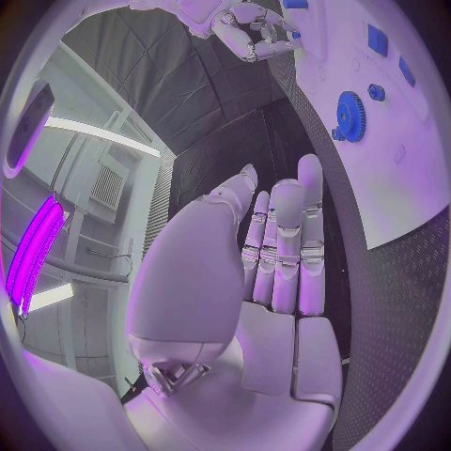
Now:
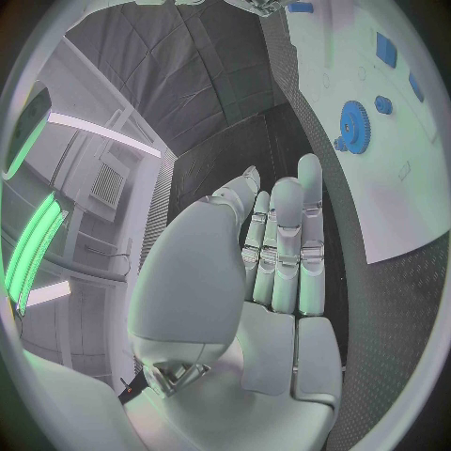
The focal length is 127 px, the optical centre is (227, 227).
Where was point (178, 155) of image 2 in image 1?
[177, 154]
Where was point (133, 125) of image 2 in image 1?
[131, 126]
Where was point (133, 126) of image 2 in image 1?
[132, 126]
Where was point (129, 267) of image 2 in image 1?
[131, 267]
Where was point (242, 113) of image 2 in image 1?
[241, 109]
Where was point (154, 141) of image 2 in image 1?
[153, 141]
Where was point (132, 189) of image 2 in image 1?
[131, 189]
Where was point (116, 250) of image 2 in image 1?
[118, 251]
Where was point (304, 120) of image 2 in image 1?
[302, 113]
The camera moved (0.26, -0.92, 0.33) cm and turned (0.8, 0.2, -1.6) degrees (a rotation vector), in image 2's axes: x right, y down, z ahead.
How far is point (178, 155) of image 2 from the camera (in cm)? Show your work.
Same point in image 1: (177, 154)
Lens distortion: too large to triangulate
Estimated depth ~ 135.7 cm
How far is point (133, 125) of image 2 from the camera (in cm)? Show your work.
Same point in image 1: (131, 126)
Lens distortion: too large to triangulate
Estimated depth ~ 174.6 cm
